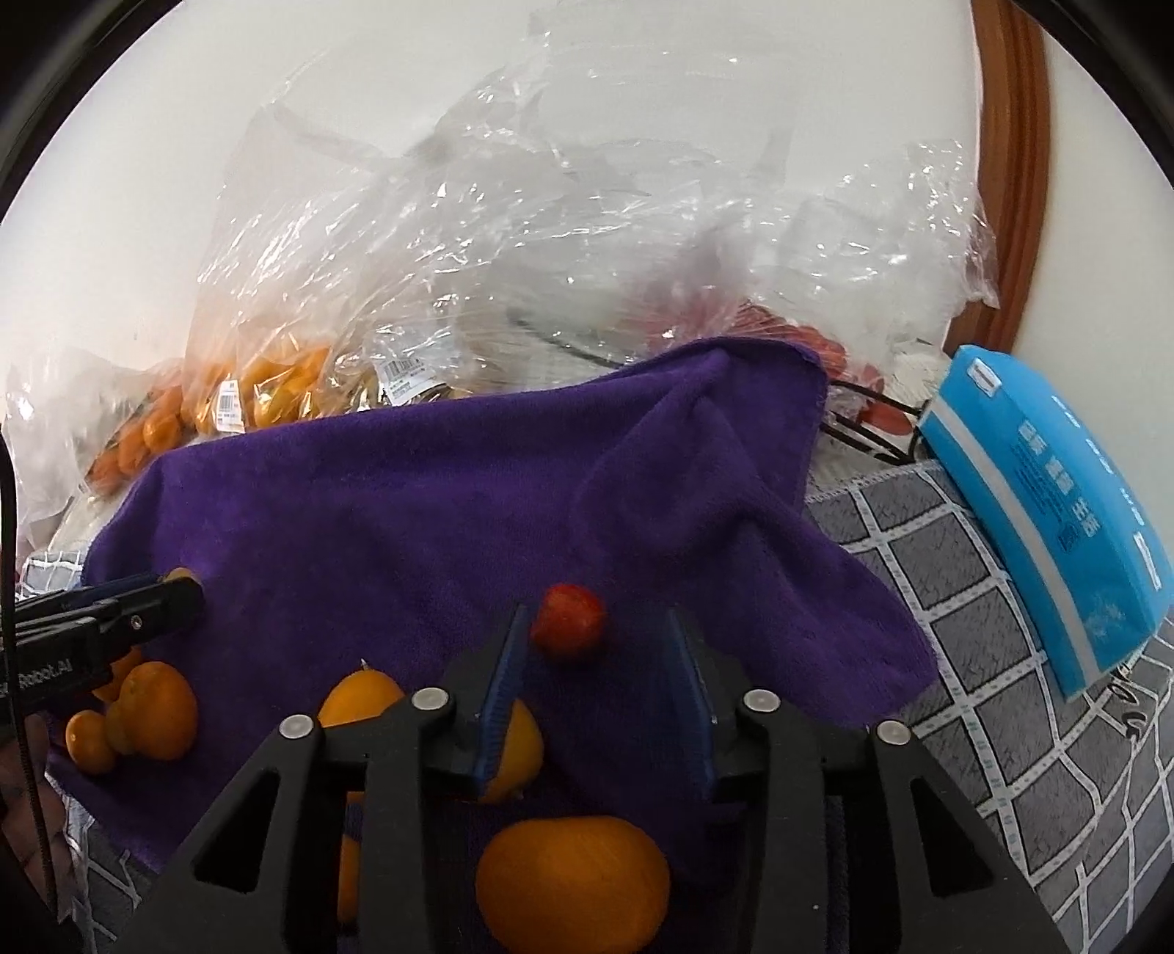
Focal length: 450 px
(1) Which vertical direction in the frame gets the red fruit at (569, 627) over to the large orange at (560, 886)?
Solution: down
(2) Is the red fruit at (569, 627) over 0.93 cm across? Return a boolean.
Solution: true
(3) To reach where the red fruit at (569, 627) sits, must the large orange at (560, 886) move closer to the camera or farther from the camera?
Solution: farther
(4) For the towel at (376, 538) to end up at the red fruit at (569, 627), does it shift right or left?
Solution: right
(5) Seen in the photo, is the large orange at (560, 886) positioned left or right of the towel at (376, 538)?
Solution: right
